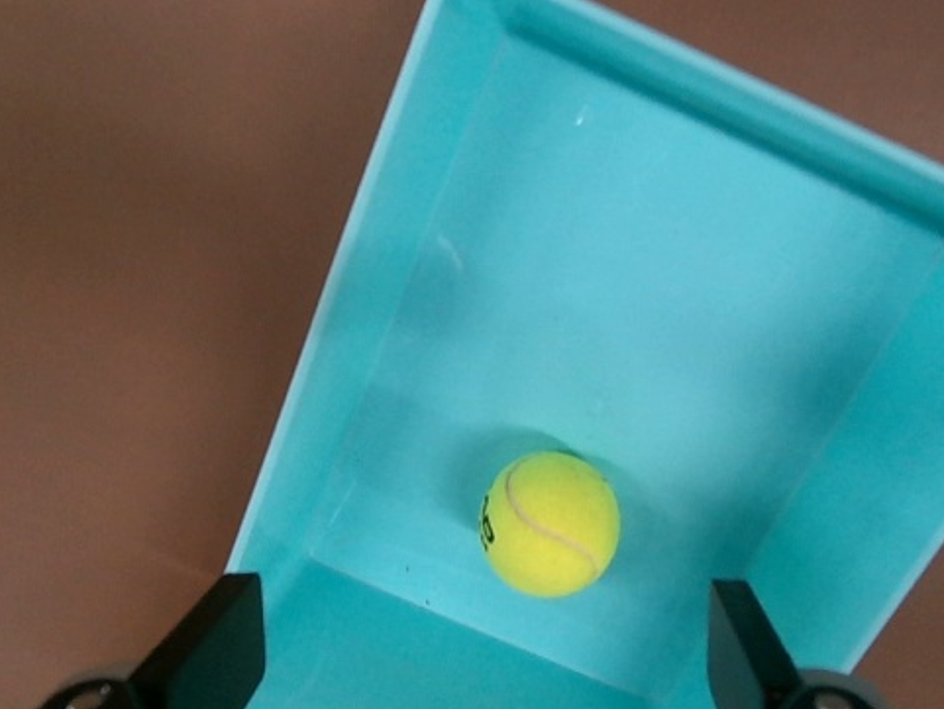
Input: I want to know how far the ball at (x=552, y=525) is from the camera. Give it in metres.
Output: In this image, the depth of the ball at (x=552, y=525) is roughly 0.329 metres.
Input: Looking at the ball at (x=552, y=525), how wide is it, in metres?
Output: The ball at (x=552, y=525) is approximately 0.064 metres in width.
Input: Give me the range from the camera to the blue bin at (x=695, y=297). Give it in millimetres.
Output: The z-distance from the camera to the blue bin at (x=695, y=297) is 356 millimetres.
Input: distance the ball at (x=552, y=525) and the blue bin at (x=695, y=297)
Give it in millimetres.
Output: Measured point to point, the ball at (x=552, y=525) and the blue bin at (x=695, y=297) are 123 millimetres apart.
